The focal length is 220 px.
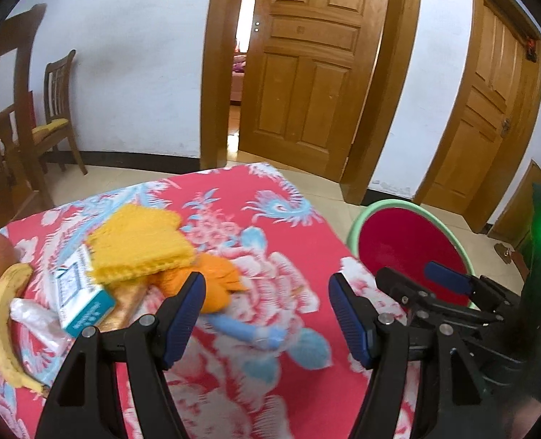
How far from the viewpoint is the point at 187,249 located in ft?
0.481

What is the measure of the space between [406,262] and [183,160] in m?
1.235

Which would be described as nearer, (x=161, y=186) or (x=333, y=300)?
(x=333, y=300)

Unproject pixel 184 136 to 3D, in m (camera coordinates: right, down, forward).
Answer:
(-0.484, -0.469, 1.119)

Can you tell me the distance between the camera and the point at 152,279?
167mm

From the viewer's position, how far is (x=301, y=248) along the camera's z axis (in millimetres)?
236

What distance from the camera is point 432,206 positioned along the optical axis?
57.63 inches

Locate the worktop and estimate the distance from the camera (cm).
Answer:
(290, 232), 25.2 cm

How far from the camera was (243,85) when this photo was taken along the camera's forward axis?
50.50 inches

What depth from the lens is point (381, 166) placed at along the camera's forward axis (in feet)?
3.657

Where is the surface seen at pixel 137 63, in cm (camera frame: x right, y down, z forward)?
(-72.2, -84.8, 81.0)

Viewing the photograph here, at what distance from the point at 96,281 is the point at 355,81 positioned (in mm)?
1367

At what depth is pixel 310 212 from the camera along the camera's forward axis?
284 mm

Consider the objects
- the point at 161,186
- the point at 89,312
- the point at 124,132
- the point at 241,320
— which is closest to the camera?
the point at 89,312

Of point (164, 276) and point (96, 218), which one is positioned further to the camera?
point (96, 218)

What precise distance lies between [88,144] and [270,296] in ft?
5.728

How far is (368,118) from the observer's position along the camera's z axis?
103.4 cm

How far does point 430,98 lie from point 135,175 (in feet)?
5.948
